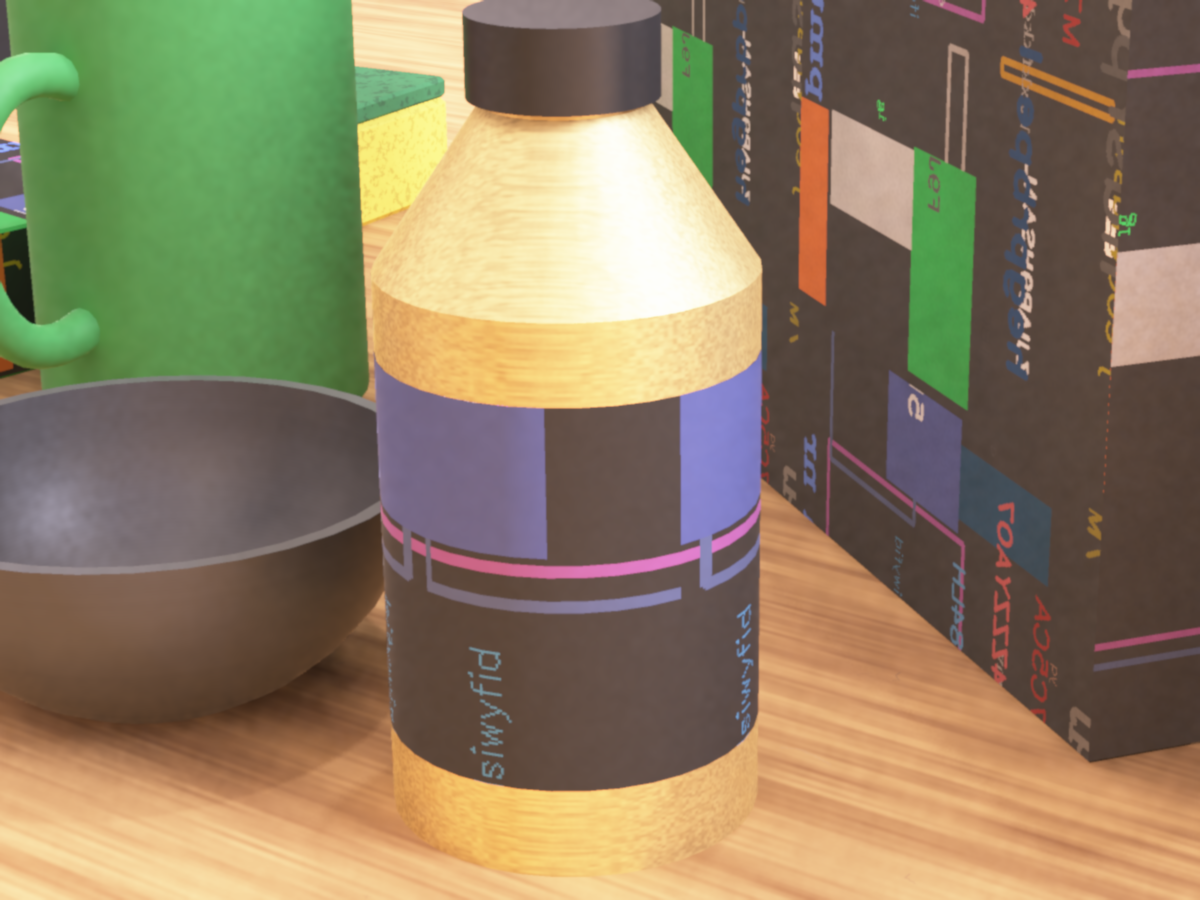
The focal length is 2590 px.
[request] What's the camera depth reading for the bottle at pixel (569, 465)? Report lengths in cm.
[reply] ~38.3 centimeters
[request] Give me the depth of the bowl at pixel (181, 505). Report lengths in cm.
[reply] ~51.1 centimeters
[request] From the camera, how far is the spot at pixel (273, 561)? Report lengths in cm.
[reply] ~42.7 centimeters
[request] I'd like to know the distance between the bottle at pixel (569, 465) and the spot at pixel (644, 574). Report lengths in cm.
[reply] ~2.2 centimeters
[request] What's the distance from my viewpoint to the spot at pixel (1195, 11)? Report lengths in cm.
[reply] ~39.9 centimeters
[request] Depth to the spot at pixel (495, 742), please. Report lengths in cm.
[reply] ~40.1 centimeters
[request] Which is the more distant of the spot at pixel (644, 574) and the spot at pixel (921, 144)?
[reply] the spot at pixel (921, 144)
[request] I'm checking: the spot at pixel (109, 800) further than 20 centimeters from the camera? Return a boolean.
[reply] true
